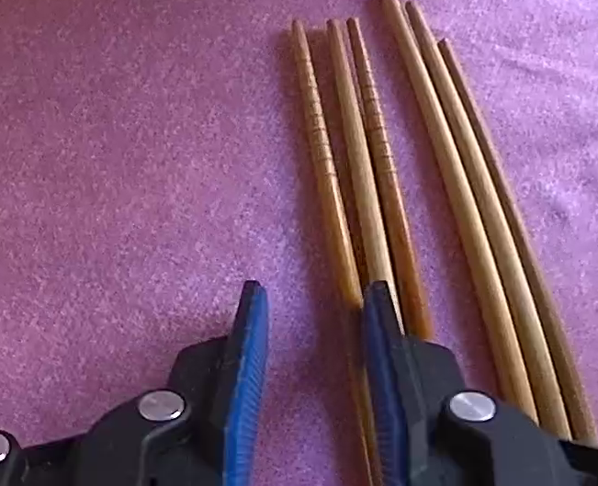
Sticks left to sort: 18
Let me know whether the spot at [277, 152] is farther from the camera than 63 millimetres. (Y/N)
Y
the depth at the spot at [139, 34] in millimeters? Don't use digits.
One hundred forty millimetres
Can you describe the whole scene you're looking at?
Several slender wooden sticks lie in two groups on a pinkish-purple cloth. Some of them have ringed grooves near their tips. My black gripper fingers with blue inner pads reach in from the bottom of the view.
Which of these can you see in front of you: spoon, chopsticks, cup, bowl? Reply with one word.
Chopsticks
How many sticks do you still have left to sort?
18 sticks
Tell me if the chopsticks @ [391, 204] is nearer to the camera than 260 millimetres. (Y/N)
Y
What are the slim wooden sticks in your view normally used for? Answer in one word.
Eating
